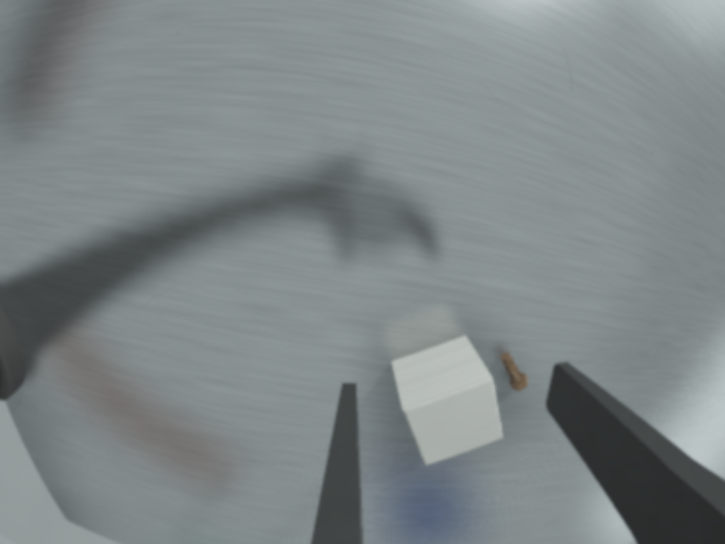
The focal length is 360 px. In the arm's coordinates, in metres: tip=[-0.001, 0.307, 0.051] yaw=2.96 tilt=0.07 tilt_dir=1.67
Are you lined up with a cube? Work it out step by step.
Cube: pixel (447, 400)
Going straight down, the gripper lands at: (412, 295)
Error right in the picture ≈ 0.008 m
Error up in the picture ≈ -0.032 m
Picture right, in the arm's axes = (cos(yaw), sin(yaw)) = (cos(2.96), sin(2.96)) = (-0.984, 0.181)
Picture up, in the arm's axes = (-sin(yaw), cos(yaw)) = (-0.181, -0.984)
Move = error right × picture right + error up × picture up = 0.008 × (-0.984, 0.181) + (-0.032) × (-0.181, -0.984) = (-0.002, 0.033) m
Target = tip + move = (-0.001, 0.307) + (-0.002, 0.033) = (-0.003, 0.340) m
Length of the move = √((-0.002)² + 0.033²) = 0.033 m
Lined up (within 0.02 m)? 0.033 ≥ 0.02, so no
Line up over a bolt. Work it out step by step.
Bolt: pixel (517, 377)
Going straight down, the gripper lands at: (412, 295)
Error right in the picture ≈ 0.059 m
Error up in the picture ≈ -0.049 m
Picture right, in the arm's axes = (cos(yaw), sin(yaw)) = (cos(2.96), sin(2.96)) = (-0.984, 0.181)
Picture up, in the arm's axes = (-sin(yaw), cos(yaw)) = (-0.181, -0.984)
Move = error right × picture right + error up × picture up = 0.059 × (-0.984, 0.181) + (-0.049) × (-0.181, -0.984) = (-0.049, 0.059) m
Target = tip + move = (-0.001, 0.307) + (-0.049, 0.059) = (-0.050, 0.366) m
Length of the move = √((-0.049)² + 0.059²) = 0.077 m
Lined up already (within 0.02 m)? 0.077 ≥ 0.02, so no
